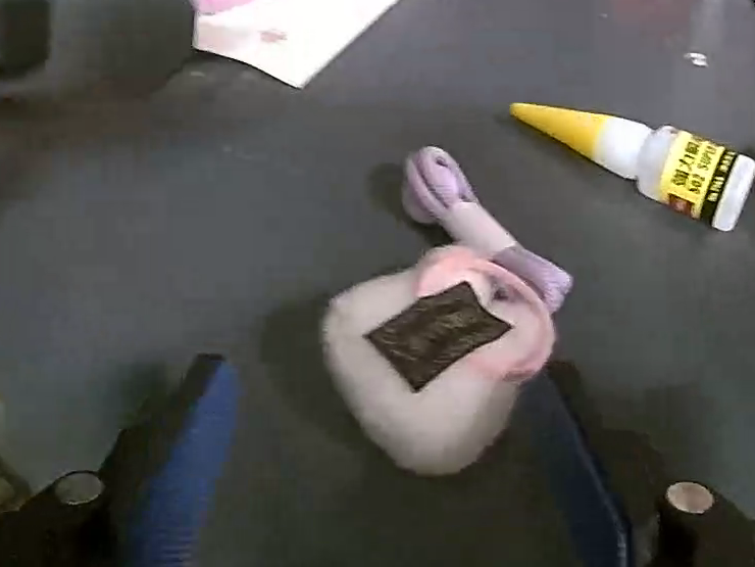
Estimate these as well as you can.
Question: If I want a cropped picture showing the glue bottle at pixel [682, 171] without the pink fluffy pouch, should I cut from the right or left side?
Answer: Left.

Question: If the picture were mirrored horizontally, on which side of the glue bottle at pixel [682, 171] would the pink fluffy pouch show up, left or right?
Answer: Right.

